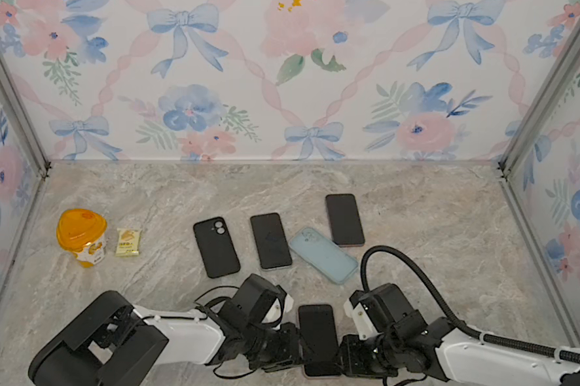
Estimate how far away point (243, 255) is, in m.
1.063
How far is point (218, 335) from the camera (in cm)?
67.2
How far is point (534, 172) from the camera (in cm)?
118.7
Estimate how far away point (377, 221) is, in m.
1.128
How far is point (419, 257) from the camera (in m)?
1.063
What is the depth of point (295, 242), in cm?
107.8
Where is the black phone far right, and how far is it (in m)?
(346, 229), 1.097 m
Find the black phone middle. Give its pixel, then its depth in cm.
(272, 246), 109.1 cm
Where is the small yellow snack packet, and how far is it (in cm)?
(128, 239), 106.9 cm
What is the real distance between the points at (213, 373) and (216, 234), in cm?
36.9
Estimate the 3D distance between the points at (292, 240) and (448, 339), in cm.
47.3
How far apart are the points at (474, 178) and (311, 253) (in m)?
0.476
